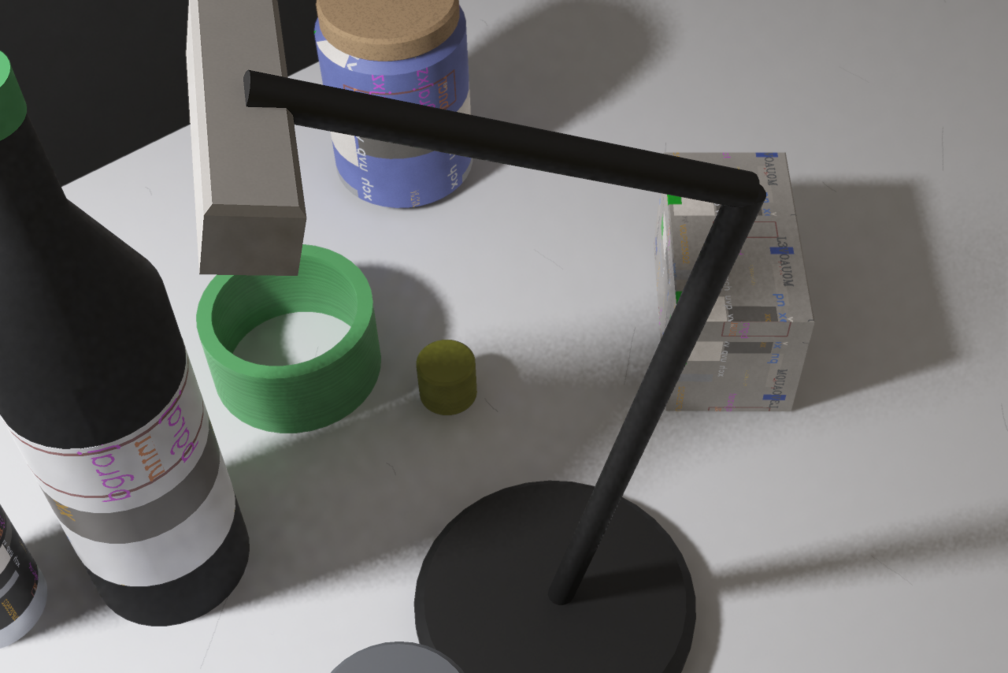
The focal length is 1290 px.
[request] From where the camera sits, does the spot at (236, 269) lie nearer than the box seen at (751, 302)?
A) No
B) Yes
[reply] B) Yes
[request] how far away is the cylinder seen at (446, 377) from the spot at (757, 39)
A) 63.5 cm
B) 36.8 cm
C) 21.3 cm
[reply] B) 36.8 cm
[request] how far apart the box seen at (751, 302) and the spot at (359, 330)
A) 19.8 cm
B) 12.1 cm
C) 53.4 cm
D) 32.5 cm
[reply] A) 19.8 cm
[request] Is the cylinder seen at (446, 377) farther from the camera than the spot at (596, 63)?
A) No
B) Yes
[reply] A) No
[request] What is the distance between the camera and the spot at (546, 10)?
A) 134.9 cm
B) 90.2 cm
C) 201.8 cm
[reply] B) 90.2 cm
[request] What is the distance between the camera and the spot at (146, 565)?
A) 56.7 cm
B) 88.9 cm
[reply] A) 56.7 cm
